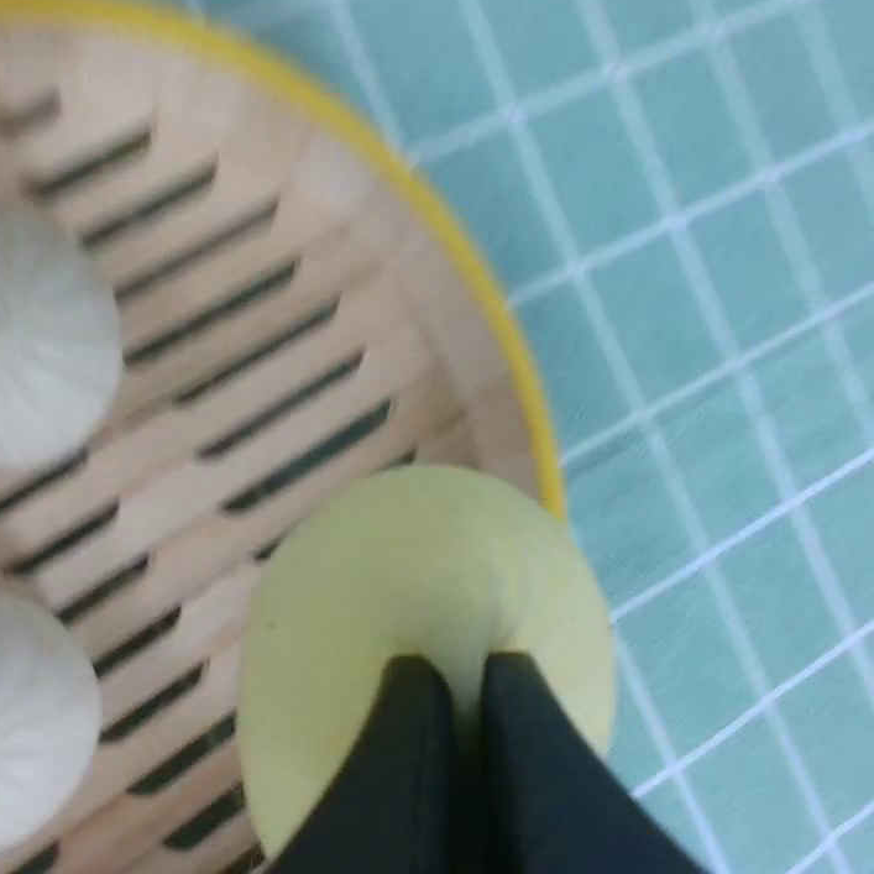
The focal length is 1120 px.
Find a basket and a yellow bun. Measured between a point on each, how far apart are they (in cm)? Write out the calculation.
Basket: pixel (325, 356), depth ≈ 27.0 cm
Yellow bun: pixel (430, 569), depth ≈ 12.1 cm
Difference in the image plane ≈ 4.2 cm
Depth difference = 27.0 − 12.1 = 14.9 cm
Distance = √(difference in the image plane² + depth difference²) = √(4.2² + 14.9²) = 15.5 cm
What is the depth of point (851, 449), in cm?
35.6
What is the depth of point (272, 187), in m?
0.267
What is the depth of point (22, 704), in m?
0.237
